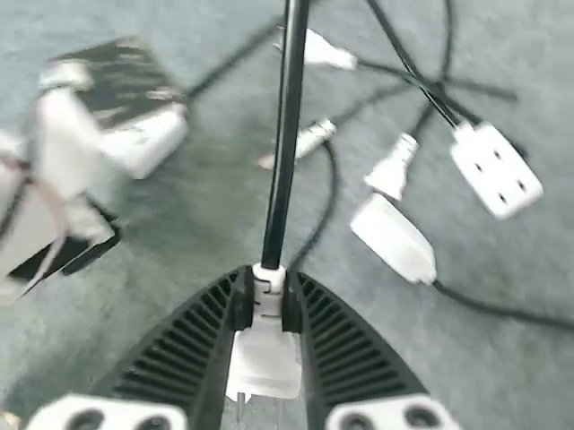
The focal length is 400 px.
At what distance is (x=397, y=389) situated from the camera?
0.084m

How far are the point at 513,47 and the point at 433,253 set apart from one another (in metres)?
0.150

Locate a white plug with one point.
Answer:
(263, 358)

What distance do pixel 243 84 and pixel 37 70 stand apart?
0.492 feet

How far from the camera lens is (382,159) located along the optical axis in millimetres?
264

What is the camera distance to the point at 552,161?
257 millimetres

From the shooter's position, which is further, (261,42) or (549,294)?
(261,42)

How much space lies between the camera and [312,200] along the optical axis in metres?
0.262

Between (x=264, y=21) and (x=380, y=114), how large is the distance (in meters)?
0.105

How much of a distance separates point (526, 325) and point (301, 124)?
0.610 feet

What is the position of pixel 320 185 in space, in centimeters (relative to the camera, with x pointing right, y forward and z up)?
(1.6, 26.3, 1.9)

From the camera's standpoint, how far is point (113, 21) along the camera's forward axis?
0.292 meters

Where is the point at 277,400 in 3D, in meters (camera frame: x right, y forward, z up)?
(-0.011, 0.241, -0.110)

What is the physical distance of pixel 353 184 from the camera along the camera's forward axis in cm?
26.2

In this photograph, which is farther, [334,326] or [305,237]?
[305,237]

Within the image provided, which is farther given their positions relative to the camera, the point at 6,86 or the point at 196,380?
the point at 6,86

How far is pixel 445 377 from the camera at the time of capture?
9.40 inches

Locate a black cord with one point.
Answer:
[285, 133]

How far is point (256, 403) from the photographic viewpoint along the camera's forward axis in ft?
0.792
